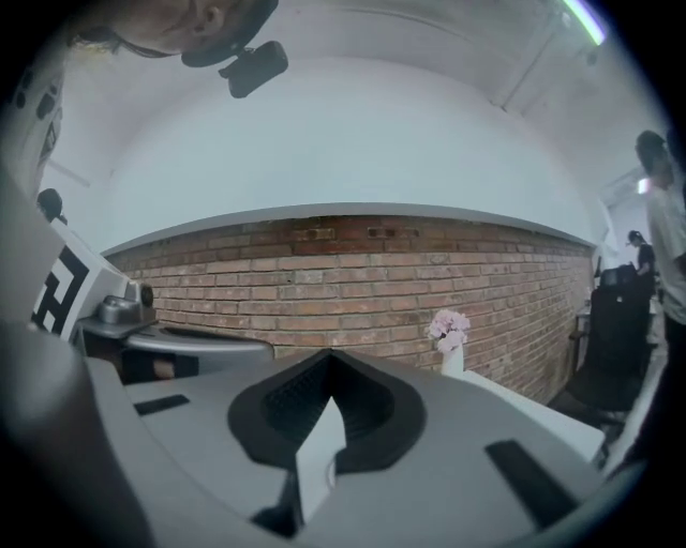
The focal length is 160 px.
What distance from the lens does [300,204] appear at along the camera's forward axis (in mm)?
495

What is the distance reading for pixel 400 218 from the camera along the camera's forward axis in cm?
63.3

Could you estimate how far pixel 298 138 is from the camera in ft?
1.762

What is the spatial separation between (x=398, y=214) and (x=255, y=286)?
0.620 metres

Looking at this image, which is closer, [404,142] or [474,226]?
[404,142]

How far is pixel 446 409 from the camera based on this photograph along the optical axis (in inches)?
1.67

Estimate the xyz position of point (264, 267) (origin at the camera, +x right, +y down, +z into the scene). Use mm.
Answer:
(-296, -24, 603)

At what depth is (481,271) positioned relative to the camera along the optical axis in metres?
0.610

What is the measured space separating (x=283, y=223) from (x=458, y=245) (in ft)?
2.502

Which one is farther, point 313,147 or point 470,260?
point 470,260

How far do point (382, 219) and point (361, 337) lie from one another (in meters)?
0.469

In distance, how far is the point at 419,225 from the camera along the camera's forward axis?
63.2 centimetres

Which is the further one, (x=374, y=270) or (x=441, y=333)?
(x=374, y=270)

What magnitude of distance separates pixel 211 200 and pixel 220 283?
335 millimetres

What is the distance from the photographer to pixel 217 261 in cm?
60.3

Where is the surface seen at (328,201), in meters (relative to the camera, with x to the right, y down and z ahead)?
(-0.036, -0.231, 0.495)

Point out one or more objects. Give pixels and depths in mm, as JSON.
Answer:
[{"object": "vase", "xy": [453, 363], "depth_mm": 422}]

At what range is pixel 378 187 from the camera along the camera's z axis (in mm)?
505
